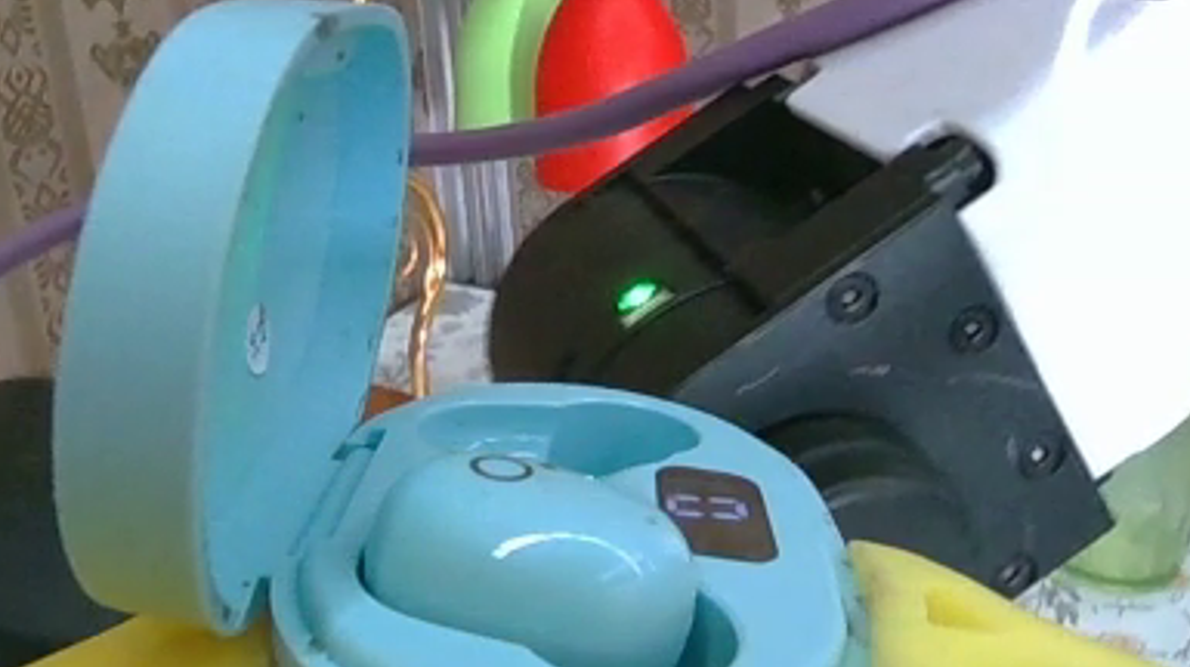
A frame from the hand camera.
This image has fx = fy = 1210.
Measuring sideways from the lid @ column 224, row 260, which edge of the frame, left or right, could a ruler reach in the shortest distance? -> Left.
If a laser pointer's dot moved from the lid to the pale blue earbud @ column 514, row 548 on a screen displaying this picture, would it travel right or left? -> Right.
